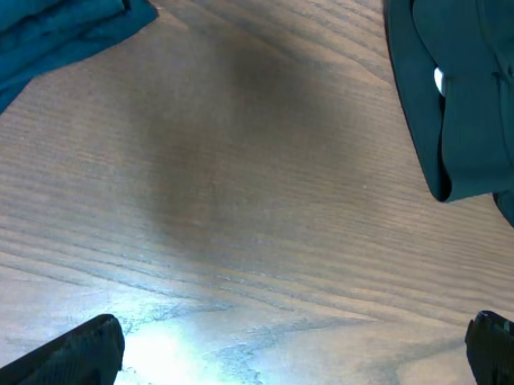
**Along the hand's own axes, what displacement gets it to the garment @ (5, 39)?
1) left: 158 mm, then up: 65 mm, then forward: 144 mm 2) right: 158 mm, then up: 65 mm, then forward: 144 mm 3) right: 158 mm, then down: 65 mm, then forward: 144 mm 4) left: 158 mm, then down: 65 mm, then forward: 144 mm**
1

